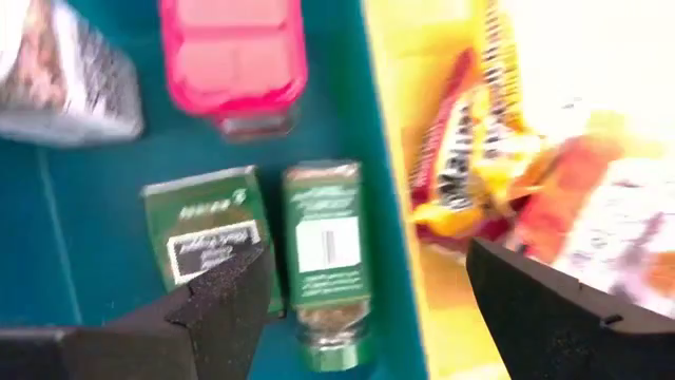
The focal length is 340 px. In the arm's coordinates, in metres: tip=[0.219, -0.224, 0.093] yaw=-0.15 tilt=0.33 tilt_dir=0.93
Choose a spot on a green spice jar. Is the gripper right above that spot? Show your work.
Green spice jar: pixel (324, 215)
Going straight down, the gripper lands at: (339, 222)
Gap right in the image ≈ -0.008 m
Gap up in the image ≈ 0.003 m
Image right, in the arm's axes = (cos(yaw), sin(yaw)) = (cos(-0.15), sin(-0.15)) = (0.989, -0.149)
Image up, in the arm's axes = (-sin(yaw), cos(yaw)) = (0.149, 0.989)
Move = gap right × image right + gap up × image up = -0.008 × (0.989, -0.149) + 0.003 × (0.149, 0.989) = (-0.007, 0.004) m
New position = tip + move = (0.219, -0.224) + (-0.007, 0.004) = (0.212, -0.220) m
Length of the move = √((-0.007)² + 0.004²) = 0.008 m
Lined up (within 0.02 m)? 0.008 < 0.02, so yes
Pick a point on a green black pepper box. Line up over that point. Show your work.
Green black pepper box: pixel (205, 209)
Going straight down, the gripper lands at: (339, 222)
Gap right in the image ≈ -0.068 m
Gap up in the image ≈ 0.007 m
Image right, in the arm's axes = (cos(yaw), sin(yaw)) = (cos(-0.15), sin(-0.15)) = (0.989, -0.149)
Image up, in the arm's axes = (-sin(yaw), cos(yaw)) = (0.149, 0.989)
Move = gap right × image right + gap up × image up = -0.068 × (0.989, -0.149) + 0.007 × (0.149, 0.989) = (-0.066, 0.017) m
New position = tip + move = (0.219, -0.224) + (-0.066, 0.017) = (0.153, -0.207) m
Length of the move = √((-0.066)² + 0.017²) = 0.068 m
Already lined up (within 0.02 m)? 0.068 ≥ 0.02, so no
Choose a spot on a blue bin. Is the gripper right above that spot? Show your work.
Blue bin: pixel (76, 257)
Going straight down, the gripper lands at: (339, 222)
Gap right in the image ≈ -0.149 m
Gap up in the image ≈ -0.025 m
Image right, in the arm's axes = (cos(yaw), sin(yaw)) = (cos(-0.15), sin(-0.15)) = (0.989, -0.149)
Image up, in the arm's axes = (-sin(yaw), cos(yaw)) = (0.149, 0.989)
Move = gap right × image right + gap up × image up = -0.149 × (0.989, -0.149) + (-0.025) × (0.149, 0.989) = (-0.151, -0.003) m
New position = tip + move = (0.219, -0.224) + (-0.151, -0.003) = (0.068, -0.227) m
Length of the move = √((-0.151)² + (-0.003)²) = 0.151 m
Lined up (within 0.02 m)? 0.151 ≥ 0.02, so no
